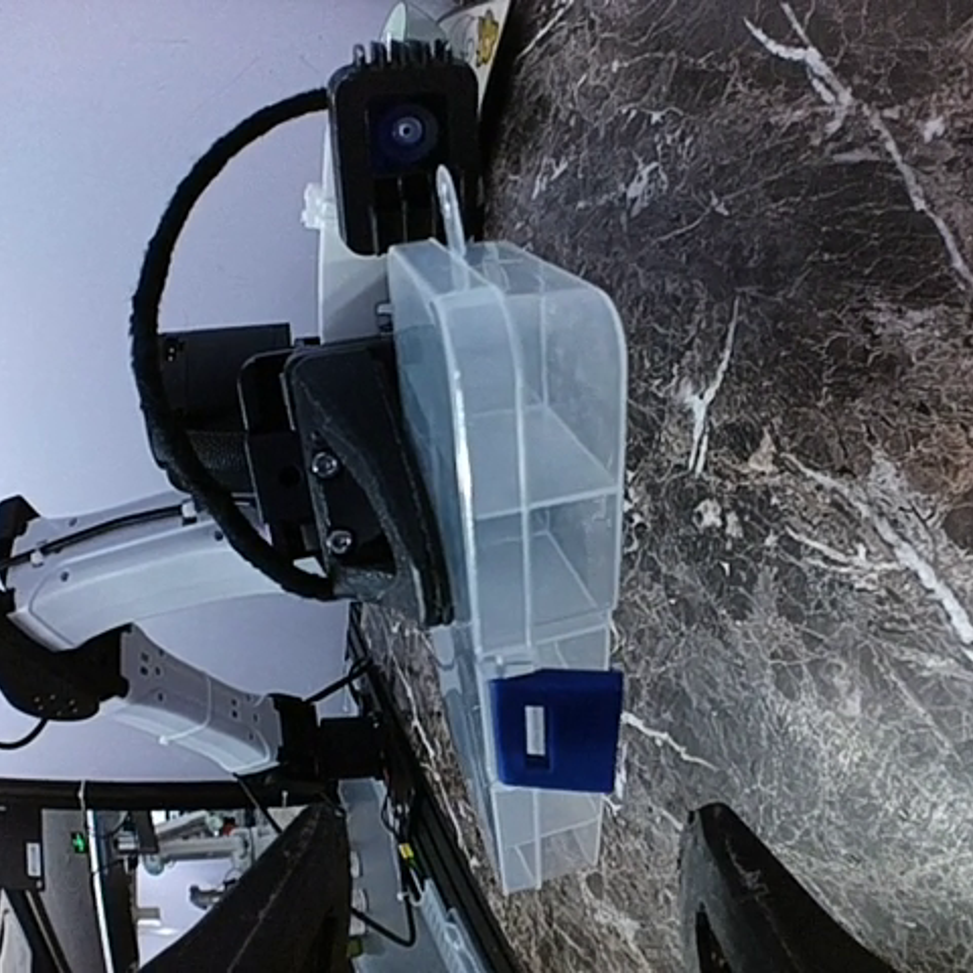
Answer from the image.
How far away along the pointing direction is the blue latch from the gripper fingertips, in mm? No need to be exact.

12

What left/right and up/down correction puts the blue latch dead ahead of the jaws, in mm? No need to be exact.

right 6 / up 14

